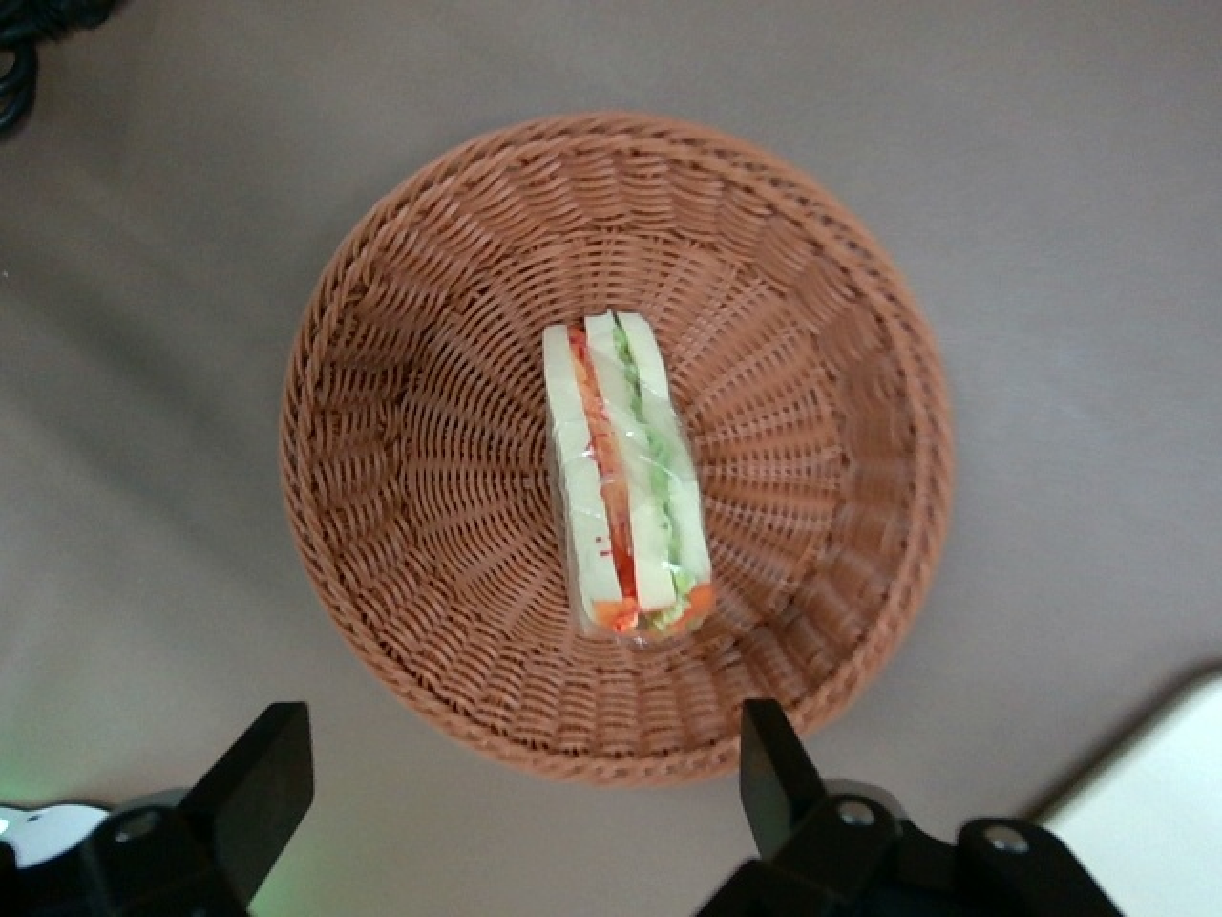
(1) Need the closer of the sandwich and the basket to the camera.
Solution: The sandwich is closer.
(2) Give me the width of the basket, please.
Solution: My estimate is 290 millimeters.
